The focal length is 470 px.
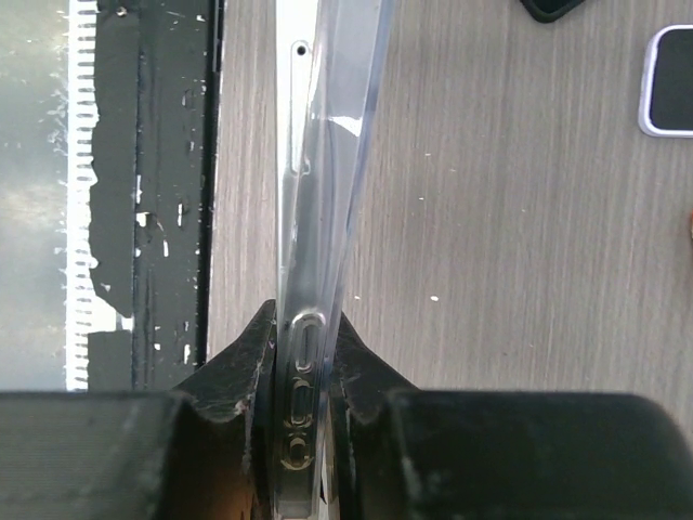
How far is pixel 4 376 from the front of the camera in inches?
16.75

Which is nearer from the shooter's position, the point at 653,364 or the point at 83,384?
the point at 653,364

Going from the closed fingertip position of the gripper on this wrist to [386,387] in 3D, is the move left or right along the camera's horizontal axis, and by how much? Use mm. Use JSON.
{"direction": "right", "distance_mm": 21}

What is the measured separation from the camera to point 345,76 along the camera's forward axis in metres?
0.066

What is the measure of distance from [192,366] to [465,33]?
14.04 inches

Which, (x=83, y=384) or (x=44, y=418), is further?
(x=83, y=384)

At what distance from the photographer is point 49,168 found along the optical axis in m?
0.403

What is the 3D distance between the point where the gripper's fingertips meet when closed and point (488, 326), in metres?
0.269

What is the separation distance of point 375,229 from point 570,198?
0.492ft

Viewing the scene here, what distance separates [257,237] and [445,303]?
16.5cm

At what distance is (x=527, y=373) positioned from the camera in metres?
0.384

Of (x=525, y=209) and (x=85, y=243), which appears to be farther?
(x=85, y=243)

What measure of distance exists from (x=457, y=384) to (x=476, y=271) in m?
0.094

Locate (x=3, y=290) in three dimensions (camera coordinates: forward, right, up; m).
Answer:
(0.417, -0.325, -0.029)

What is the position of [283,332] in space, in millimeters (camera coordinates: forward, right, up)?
(84, -12, -13)

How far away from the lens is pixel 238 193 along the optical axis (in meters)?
0.393

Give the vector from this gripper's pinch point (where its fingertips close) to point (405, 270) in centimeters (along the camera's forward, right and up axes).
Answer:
(23.7, 6.1, 0.9)

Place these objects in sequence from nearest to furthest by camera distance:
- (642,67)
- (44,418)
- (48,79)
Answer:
1. (44,418)
2. (642,67)
3. (48,79)

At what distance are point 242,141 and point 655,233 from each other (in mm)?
330

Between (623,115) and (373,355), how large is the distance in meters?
0.351

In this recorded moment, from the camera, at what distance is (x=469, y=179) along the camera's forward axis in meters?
0.375

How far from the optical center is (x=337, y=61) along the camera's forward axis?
2.59 inches

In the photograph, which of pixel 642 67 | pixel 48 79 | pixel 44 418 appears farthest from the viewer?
pixel 48 79

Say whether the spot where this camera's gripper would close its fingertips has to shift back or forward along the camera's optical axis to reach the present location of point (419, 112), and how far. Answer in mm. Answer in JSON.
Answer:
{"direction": "forward", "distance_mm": 225}

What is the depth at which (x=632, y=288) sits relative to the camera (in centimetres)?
37.1

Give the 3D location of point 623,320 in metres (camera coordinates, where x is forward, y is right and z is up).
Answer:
(0.374, 0.212, -0.046)

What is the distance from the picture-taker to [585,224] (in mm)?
370
